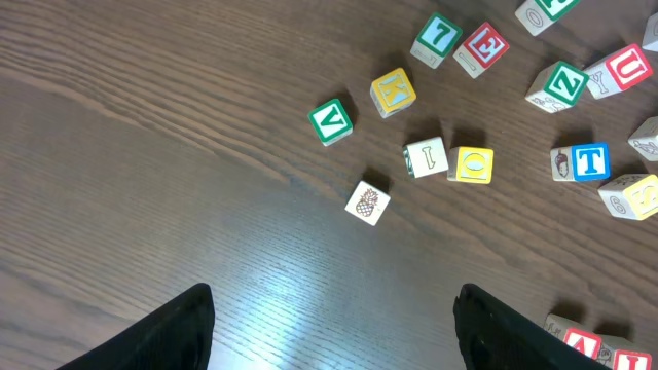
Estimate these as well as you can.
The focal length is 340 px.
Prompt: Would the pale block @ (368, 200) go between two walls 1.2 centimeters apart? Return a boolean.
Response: False

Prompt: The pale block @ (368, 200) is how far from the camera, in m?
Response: 0.291 meters

